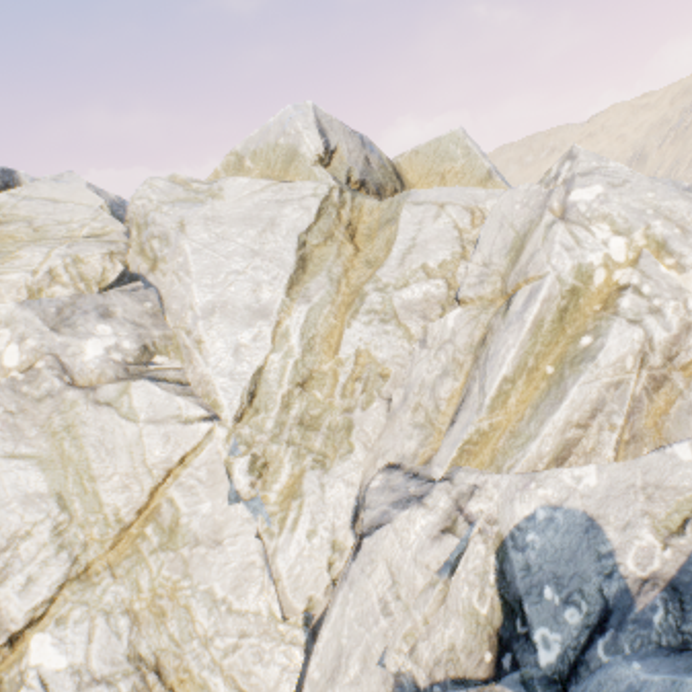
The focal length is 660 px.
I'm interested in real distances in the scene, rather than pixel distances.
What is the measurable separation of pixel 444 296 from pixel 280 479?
231 inches

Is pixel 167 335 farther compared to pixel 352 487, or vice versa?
pixel 167 335

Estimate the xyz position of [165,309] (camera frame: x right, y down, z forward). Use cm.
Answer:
(-471, -113, 1884)

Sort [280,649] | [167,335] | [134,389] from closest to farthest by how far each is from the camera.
[280,649]
[134,389]
[167,335]

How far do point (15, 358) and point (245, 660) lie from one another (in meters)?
9.49

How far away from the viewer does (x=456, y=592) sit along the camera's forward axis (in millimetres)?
10669

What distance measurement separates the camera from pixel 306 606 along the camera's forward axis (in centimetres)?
1434

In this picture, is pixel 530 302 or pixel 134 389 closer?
pixel 530 302

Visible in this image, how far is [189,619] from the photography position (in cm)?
1524

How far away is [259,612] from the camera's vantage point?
14.7m

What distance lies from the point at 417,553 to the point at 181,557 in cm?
621

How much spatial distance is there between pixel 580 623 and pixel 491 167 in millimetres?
17595

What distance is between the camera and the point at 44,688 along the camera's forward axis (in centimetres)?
1531

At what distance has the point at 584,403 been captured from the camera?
10.9m

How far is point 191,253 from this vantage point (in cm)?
1836

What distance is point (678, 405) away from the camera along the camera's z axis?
35.3ft

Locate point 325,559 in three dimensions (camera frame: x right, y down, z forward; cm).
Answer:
(-28, 421, 1440)

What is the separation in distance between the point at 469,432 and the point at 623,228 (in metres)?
5.06

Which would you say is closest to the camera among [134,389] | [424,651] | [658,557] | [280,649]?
[658,557]

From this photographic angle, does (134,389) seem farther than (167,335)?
No

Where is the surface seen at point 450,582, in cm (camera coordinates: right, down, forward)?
(172, 362, 1080)

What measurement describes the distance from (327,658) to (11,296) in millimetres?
14432

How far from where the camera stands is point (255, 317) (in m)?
17.1
